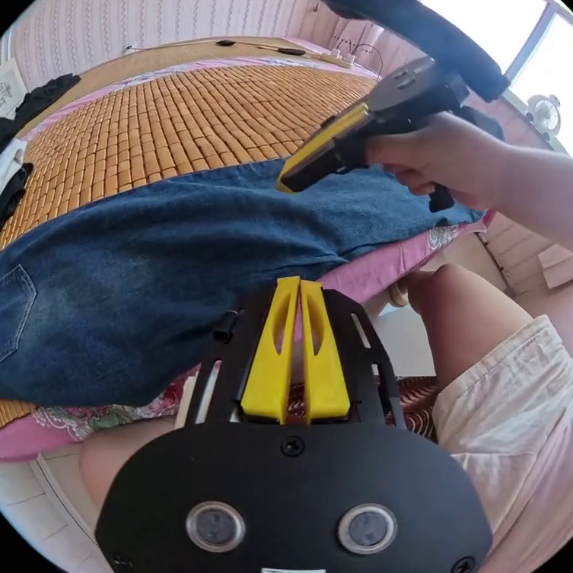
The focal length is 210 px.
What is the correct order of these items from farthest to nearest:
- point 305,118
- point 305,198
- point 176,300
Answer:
point 305,118 > point 305,198 > point 176,300

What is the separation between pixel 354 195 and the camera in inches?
11.92

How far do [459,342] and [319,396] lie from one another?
1.020 ft

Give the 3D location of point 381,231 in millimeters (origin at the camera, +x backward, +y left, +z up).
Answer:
(-290, -140, 80)

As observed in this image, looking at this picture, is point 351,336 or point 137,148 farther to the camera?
point 137,148

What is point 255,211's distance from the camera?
0.806 feet

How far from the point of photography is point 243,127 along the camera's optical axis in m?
0.351

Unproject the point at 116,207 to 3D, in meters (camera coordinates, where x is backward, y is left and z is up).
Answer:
(-0.196, 0.203, 0.090)

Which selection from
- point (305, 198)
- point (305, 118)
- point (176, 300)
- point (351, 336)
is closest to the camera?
point (351, 336)

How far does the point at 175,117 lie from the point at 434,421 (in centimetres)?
71.4

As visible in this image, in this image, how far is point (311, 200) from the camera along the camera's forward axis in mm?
274

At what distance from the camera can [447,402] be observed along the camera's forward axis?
20.8cm

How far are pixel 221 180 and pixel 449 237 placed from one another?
462 mm

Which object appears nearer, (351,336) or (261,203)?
(351,336)

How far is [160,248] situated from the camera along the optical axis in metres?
0.211

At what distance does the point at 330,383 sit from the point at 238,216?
21.8cm

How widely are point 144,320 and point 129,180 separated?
0.779ft

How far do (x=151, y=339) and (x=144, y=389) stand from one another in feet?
0.144

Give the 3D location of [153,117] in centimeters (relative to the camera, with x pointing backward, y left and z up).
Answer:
(-33.3, 30.6, 37.1)

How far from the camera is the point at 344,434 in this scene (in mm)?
49

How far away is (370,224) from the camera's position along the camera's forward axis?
11.33 inches

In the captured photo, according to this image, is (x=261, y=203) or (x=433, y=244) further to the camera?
(x=433, y=244)

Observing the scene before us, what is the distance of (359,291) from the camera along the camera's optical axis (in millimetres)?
284
